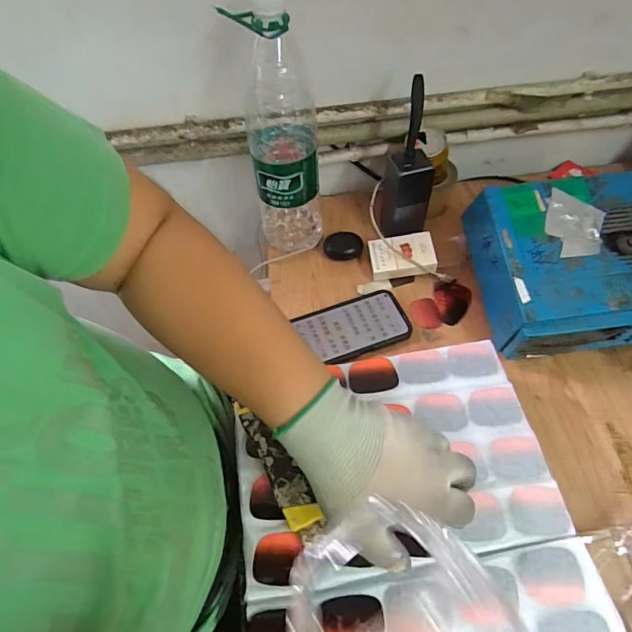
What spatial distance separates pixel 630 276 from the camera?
1.559 feet

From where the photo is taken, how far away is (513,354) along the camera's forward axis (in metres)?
0.523

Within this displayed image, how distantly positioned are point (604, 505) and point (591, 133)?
58.6cm

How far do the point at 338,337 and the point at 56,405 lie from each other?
35.8 centimetres

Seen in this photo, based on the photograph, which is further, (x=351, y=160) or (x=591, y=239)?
(x=351, y=160)

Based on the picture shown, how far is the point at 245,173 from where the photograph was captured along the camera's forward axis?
643 mm

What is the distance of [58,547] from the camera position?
240mm

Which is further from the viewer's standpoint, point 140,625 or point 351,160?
point 351,160

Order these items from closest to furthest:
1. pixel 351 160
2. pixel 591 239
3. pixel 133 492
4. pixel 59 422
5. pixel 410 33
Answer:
1. pixel 59 422
2. pixel 133 492
3. pixel 591 239
4. pixel 410 33
5. pixel 351 160

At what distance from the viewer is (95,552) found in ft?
0.822

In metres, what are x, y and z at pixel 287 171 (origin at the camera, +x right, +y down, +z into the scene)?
(-0.036, -0.180, 0.526)

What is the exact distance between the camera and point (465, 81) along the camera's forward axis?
2.369 ft

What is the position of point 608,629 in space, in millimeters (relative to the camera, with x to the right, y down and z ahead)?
(212, 227, 307)

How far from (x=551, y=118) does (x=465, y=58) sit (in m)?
0.163

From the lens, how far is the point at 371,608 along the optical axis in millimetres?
319

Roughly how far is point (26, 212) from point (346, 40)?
0.522 m

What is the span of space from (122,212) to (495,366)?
36.3 cm

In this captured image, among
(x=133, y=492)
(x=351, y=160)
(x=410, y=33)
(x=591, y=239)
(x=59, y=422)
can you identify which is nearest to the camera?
(x=59, y=422)

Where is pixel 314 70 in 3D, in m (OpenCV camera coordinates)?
(-0.003, -0.386, 0.666)

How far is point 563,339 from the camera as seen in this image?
20.27 inches

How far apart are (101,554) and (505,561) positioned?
0.294 m

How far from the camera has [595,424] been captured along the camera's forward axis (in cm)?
48.9

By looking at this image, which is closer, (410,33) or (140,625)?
(140,625)
